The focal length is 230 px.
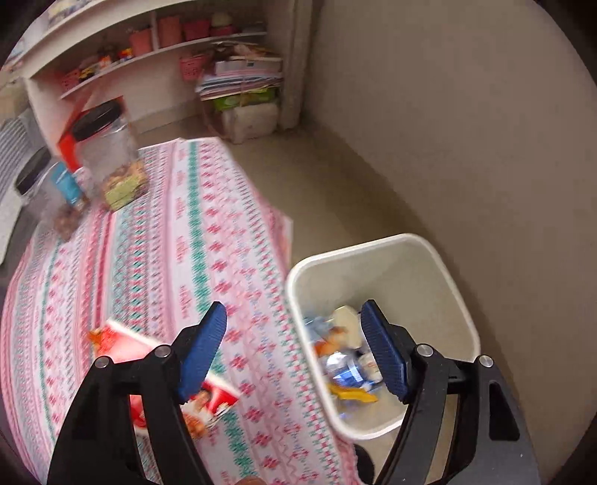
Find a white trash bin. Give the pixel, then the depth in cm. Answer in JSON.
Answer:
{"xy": [437, 262], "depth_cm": 28.6}

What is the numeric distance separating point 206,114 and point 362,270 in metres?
0.89

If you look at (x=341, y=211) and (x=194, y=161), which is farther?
(x=341, y=211)

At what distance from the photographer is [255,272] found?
0.867ft

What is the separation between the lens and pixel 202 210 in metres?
0.31

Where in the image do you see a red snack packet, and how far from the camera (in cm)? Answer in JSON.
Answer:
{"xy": [130, 347], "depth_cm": 15.6}

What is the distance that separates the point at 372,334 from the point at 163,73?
50.82 inches

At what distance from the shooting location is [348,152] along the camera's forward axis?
75.8 centimetres

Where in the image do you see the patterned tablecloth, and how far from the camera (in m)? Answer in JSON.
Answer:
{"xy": [179, 238], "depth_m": 0.279}

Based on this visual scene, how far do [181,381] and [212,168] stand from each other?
0.37 meters

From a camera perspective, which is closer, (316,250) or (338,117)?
(316,250)

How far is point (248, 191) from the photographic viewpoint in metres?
0.35

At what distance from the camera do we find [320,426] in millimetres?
174

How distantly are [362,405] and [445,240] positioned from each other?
1.459 ft

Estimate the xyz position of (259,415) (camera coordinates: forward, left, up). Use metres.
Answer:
(0.178, 0.033, -0.164)

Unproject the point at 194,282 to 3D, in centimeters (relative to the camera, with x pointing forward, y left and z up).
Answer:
(25.0, 11.6, -4.1)

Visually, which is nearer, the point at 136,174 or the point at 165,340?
the point at 165,340

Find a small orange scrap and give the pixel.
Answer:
[95,335]

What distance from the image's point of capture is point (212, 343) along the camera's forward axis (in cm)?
8.9

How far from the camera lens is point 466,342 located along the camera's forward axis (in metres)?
0.23

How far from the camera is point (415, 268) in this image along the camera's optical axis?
0.32m
